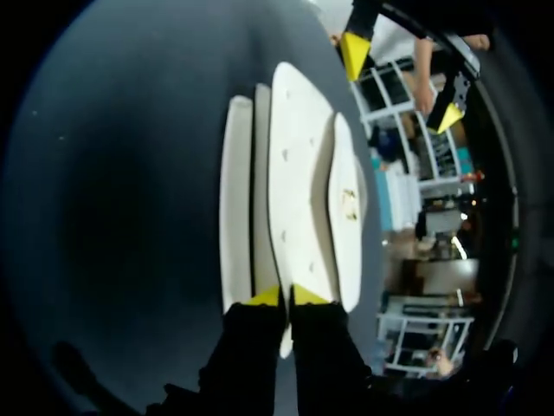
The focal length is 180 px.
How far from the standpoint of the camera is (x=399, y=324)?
2.46 meters

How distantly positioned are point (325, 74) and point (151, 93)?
342mm

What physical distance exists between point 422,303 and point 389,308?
2.361 feet

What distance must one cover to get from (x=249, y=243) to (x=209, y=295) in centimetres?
5.0

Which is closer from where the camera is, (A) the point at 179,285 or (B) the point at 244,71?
(A) the point at 179,285

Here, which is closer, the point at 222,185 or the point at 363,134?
the point at 222,185

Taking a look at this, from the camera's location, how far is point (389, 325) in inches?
103.07

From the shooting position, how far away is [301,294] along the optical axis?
9.3 cm

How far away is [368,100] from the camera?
2.87 meters

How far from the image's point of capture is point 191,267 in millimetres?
109

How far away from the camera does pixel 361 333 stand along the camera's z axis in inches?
12.13

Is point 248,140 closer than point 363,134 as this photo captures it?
Yes

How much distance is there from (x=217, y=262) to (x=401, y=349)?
4068 millimetres

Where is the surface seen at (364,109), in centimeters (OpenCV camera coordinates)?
(136.4, -184.6, 260.4)

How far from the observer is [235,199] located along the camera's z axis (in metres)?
0.13

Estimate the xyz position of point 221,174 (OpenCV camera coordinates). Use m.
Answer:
(-0.049, -0.031, 0.131)

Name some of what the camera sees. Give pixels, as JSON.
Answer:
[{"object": "bag", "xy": [299, 172]}]

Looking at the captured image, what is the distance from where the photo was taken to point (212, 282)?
11.8 centimetres
